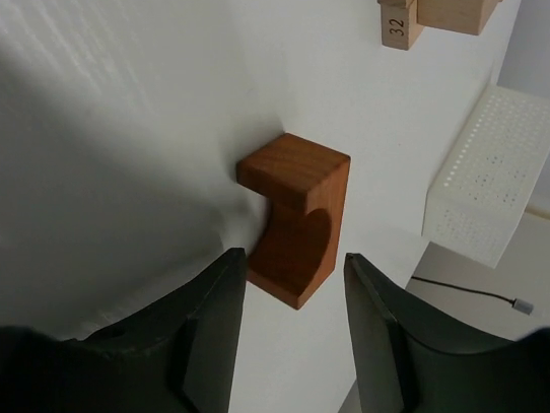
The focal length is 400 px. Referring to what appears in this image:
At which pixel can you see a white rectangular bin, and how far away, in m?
[494, 176], 0.445 m

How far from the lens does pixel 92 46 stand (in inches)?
3.27

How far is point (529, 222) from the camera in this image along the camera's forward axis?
85.9cm

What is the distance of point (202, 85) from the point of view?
112 mm

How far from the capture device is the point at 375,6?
17.6 centimetres

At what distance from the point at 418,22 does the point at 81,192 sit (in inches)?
6.65

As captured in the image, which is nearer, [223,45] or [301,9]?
[223,45]

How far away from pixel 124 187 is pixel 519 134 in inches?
19.70

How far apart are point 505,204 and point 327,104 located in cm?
34.3

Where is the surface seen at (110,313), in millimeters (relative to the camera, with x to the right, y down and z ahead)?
(-47, 31, 117)

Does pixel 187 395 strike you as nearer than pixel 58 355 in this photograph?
No

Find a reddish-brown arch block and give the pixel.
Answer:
[296, 221]

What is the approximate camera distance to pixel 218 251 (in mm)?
150

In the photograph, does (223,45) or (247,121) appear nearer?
(223,45)

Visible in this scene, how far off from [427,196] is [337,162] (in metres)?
0.36

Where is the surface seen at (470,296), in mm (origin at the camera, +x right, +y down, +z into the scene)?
(406, 188, 805)

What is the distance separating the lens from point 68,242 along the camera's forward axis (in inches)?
3.82

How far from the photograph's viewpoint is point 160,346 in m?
0.06

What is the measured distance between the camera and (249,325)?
198mm
